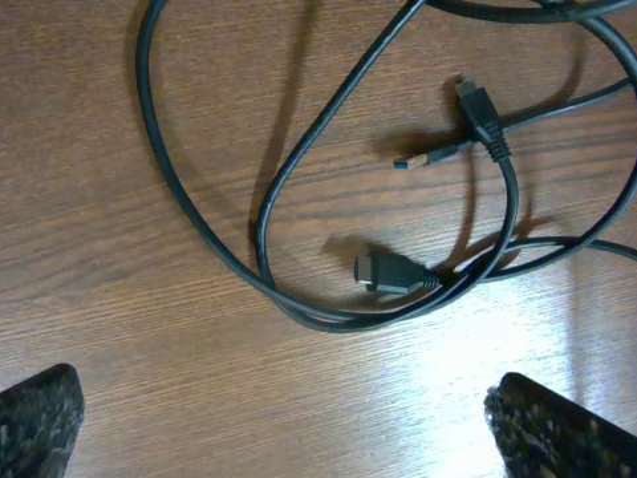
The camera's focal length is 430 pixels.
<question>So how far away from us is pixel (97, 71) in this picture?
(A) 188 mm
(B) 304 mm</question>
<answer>A</answer>
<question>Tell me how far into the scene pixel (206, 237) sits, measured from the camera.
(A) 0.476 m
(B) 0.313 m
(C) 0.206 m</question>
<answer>C</answer>
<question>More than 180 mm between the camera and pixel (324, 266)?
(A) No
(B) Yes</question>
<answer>B</answer>
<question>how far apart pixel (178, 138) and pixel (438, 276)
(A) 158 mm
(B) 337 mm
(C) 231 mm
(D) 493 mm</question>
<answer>A</answer>
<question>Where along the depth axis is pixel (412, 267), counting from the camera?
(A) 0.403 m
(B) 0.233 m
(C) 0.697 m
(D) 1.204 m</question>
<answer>B</answer>
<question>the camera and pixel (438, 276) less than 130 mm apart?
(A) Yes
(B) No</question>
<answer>B</answer>
